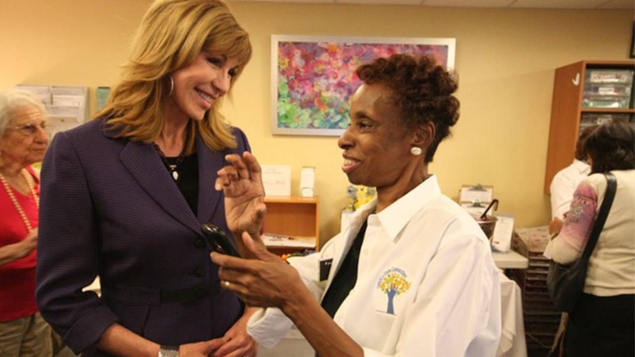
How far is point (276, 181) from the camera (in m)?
3.355
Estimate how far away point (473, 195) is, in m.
3.430
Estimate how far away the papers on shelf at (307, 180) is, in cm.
330.9
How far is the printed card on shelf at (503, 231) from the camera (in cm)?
299.2
